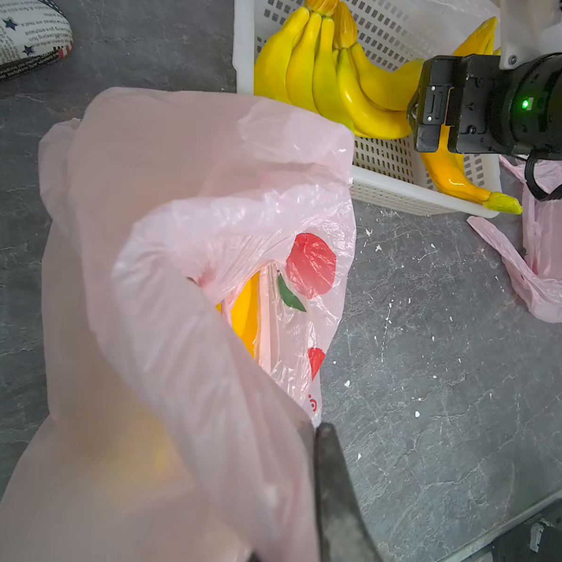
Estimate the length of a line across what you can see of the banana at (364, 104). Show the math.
Physical span: about 10.5 cm
Endpoints: (336, 72), (395, 138)
Span in pixels = sqrt((395 - 336)^2 + (138 - 72)^2) = 89 px
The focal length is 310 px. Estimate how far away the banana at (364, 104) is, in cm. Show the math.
Depth = focal length * physical span / span in pixels = 310 * 10.5 / 89 = 36.6 cm
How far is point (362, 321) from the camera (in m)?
0.385
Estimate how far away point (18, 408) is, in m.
0.221
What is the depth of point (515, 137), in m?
0.229
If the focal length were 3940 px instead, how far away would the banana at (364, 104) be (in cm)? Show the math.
Depth = focal length * physical span / span in pixels = 3940 * 10.5 / 89 = 464.8 cm
